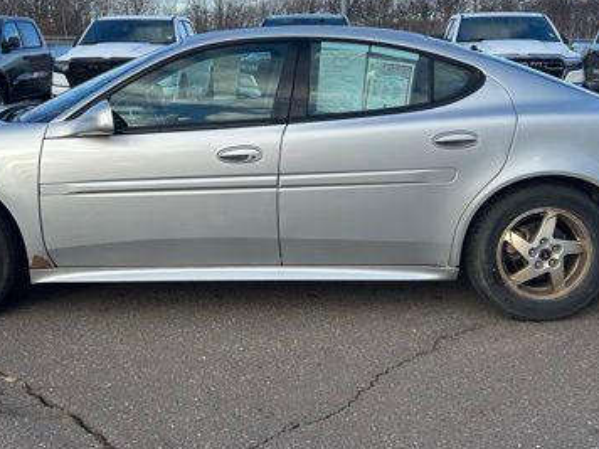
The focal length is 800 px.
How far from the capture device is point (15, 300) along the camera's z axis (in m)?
4.53

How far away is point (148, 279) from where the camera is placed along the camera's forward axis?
4127mm

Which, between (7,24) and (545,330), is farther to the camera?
(7,24)

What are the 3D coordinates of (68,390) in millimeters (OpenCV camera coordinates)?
(-1016, 731, 3472)

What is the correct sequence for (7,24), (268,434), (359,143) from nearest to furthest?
(268,434) < (359,143) < (7,24)

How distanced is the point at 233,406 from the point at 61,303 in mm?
1601

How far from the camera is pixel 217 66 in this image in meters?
4.16

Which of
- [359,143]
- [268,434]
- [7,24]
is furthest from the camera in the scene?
[7,24]

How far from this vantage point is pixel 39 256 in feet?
13.4

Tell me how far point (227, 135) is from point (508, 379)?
69.7 inches

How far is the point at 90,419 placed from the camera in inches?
127

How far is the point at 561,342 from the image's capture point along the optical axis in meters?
4.12

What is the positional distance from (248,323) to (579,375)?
164 cm

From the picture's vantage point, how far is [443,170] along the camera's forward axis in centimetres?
412

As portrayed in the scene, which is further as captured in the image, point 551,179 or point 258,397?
point 551,179

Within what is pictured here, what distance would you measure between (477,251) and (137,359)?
184 centimetres

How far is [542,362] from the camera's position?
3.88 m

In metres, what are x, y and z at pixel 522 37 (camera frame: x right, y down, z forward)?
(3.53, -2.98, 12.84)

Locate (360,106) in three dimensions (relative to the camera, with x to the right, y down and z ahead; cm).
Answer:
(32, -62, 418)

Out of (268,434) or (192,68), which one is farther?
(192,68)

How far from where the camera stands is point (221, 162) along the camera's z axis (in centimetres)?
400

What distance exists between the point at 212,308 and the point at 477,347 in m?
1.44

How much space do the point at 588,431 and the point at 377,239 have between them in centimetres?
140
